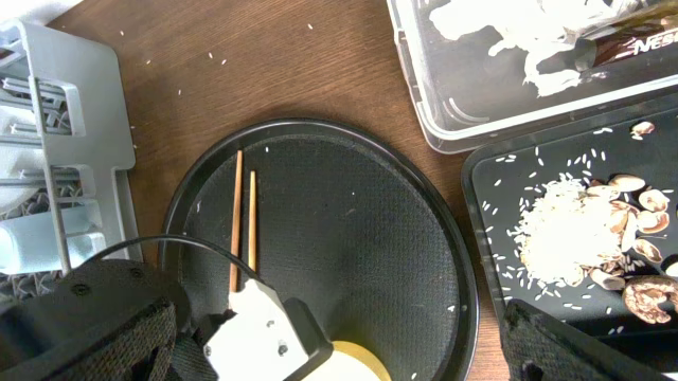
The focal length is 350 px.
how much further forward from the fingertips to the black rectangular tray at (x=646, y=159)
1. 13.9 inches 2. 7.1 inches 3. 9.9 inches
2. 7.1 inches
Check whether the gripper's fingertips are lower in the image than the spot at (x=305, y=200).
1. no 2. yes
2. yes
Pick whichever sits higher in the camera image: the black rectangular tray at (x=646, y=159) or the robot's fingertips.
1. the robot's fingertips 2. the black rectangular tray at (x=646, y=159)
2. the black rectangular tray at (x=646, y=159)
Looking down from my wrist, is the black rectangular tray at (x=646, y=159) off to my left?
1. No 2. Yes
1. No
